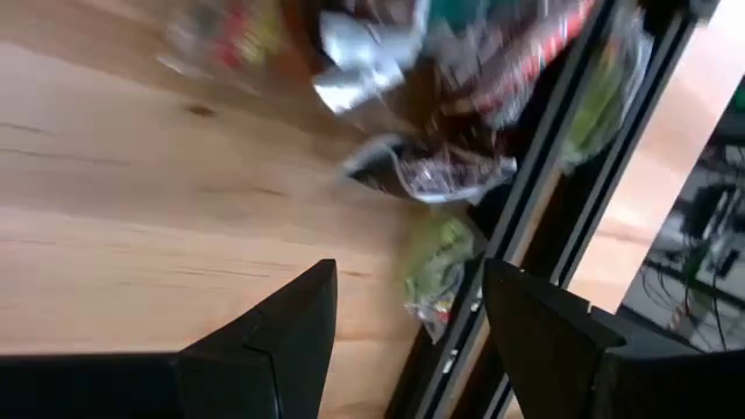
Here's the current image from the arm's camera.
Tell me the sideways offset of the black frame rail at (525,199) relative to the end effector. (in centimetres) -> right 5.7 centimetres
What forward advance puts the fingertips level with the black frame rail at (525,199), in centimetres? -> 7.2 centimetres
